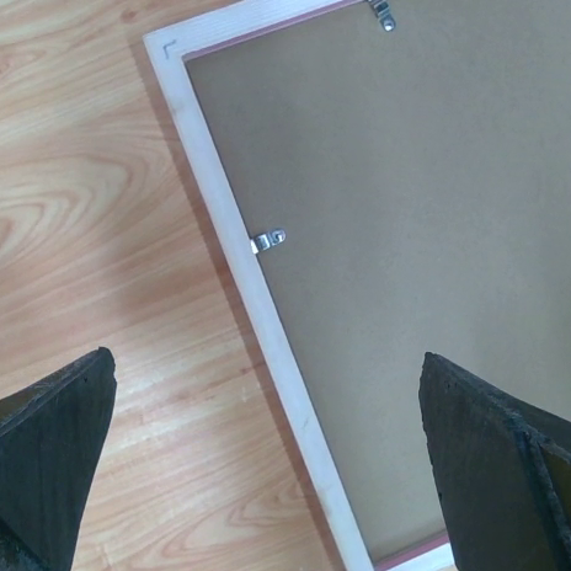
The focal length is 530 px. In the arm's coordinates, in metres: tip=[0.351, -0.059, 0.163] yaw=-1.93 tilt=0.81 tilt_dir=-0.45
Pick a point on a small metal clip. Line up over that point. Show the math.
Small metal clip: pixel (266, 240)
Going straight down, the gripper lands at: (238, 307)
Error right in the picture ≈ 0.015 m
Error up in the picture ≈ 0.038 m
Picture right, in the arm's axes = (cos(yaw), sin(yaw)) = (cos(-1.93), sin(-1.93)) = (-0.352, -0.936)
Picture up, in the arm's axes = (-sin(yaw), cos(yaw)) = (0.936, -0.352)
Move = error right × picture right + error up × picture up = 0.015 × (-0.352, -0.936) + 0.038 × (0.936, -0.352) = (0.030, -0.027) m
New position = tip + move = (0.351, -0.059) + (0.030, -0.027) = (0.381, -0.086) m
Length of the move = √(0.030² + (-0.027)²) = 0.040 m
Already lined up (within 0.02 m)? 0.040 ≥ 0.02, so no
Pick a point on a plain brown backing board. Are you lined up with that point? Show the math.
Plain brown backing board: pixel (505, 159)
Going straight down, the gripper lands at: (238, 307)
Error right in the picture ≈ 0.155 m
Error up in the picture ≈ 0.088 m
Picture right, in the arm's axes = (cos(yaw), sin(yaw)) = (cos(-1.93), sin(-1.93)) = (-0.352, -0.936)
Picture up, in the arm's axes = (-sin(yaw), cos(yaw)) = (0.936, -0.352)
Move = error right × picture right + error up × picture up = 0.155 × (-0.352, -0.936) + 0.088 × (0.936, -0.352) = (0.028, -0.176) m
New position = tip + move = (0.351, -0.059) + (0.028, -0.176) = (0.379, -0.235) m
Length of the move = √(0.028² + (-0.176)²) = 0.178 m
Lined up (within 0.02 m)? 0.178 ≥ 0.02, so no
